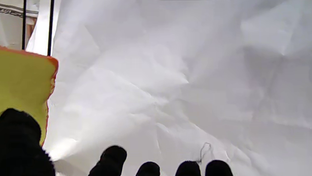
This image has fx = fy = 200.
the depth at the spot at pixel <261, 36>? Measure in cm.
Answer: 72.8
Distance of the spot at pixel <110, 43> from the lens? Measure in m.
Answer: 0.856
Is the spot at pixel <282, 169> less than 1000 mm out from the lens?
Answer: yes
